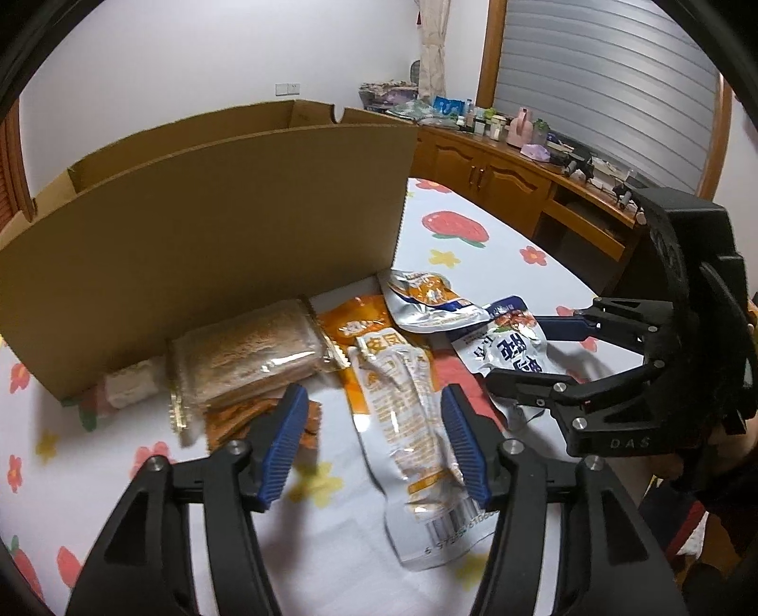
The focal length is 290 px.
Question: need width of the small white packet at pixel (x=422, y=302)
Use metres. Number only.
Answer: 0.066

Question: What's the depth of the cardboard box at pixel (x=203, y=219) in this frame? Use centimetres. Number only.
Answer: 12.1

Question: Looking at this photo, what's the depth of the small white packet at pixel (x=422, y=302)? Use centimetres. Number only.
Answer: 19.6

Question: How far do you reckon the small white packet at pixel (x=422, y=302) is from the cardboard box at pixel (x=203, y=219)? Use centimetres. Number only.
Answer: 14.4

